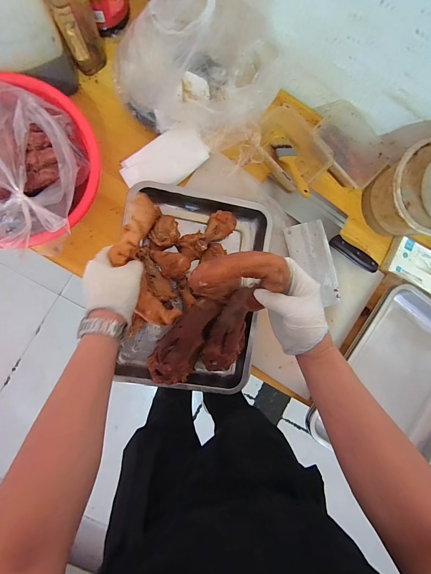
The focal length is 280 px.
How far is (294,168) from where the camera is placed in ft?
1.904

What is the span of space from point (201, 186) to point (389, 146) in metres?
0.431

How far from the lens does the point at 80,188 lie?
51.4 centimetres

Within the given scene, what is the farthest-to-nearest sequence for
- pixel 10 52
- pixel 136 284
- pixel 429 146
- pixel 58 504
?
pixel 429 146
pixel 10 52
pixel 136 284
pixel 58 504

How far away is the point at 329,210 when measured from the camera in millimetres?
652

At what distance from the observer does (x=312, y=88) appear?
2.018ft

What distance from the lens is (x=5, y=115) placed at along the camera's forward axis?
0.440 metres

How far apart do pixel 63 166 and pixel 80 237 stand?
16.2 centimetres

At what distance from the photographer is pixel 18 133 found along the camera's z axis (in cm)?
42.6

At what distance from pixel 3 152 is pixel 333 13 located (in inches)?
22.99

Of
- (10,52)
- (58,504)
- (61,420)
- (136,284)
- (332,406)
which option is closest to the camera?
(58,504)

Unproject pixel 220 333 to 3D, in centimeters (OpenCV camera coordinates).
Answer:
(1.0, 8.8, 52.8)

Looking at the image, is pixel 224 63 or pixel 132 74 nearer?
pixel 132 74

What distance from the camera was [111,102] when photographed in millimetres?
594

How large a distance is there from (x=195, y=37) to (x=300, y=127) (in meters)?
0.303

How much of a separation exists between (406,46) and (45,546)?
808mm

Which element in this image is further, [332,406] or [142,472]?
[142,472]

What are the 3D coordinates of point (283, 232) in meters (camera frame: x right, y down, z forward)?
(0.149, -0.120, 0.616)

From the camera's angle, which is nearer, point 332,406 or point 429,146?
point 332,406

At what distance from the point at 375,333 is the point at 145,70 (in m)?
0.727

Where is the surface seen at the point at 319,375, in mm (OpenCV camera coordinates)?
(136, 116, 368)

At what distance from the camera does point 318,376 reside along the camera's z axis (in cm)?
37.0

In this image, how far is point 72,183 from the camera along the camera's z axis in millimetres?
458
